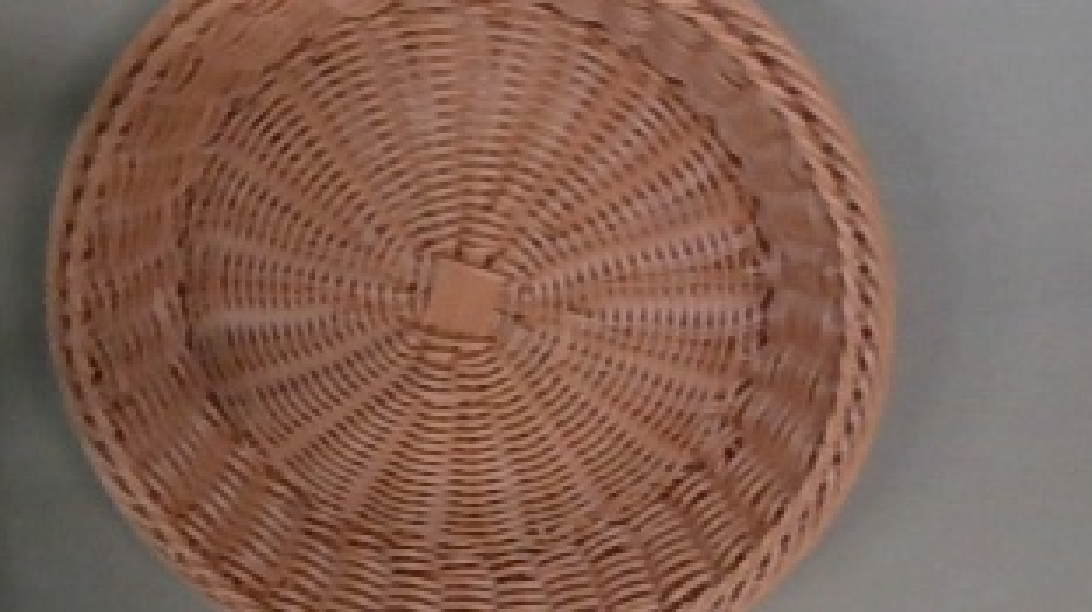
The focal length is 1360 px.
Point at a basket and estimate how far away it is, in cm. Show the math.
Pixel: (474, 253)
Opposite edges: (50, 295), (890, 295)
Span in the image = 890 − 50 = 840 px
Real span ≈ 28.8 cm
Depth = focal length × real span / span in the image = 1360 × 28.8 / 840 = 46.6 cm
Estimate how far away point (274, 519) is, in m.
0.535
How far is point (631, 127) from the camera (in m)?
0.481
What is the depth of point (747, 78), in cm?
43.0
